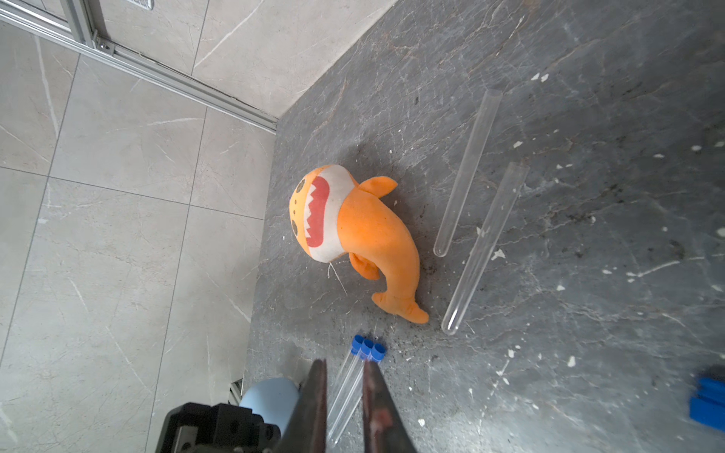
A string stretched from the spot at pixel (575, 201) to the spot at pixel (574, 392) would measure 12.0 cm.
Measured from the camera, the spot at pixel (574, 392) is 16.6 cm away.
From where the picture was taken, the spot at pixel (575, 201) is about 18.0 cm away.
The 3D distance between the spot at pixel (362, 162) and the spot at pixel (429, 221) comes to 15.7 cm.
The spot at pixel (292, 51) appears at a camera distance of 52.9 cm.
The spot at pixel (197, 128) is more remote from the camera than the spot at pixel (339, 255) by 34.3 cm.
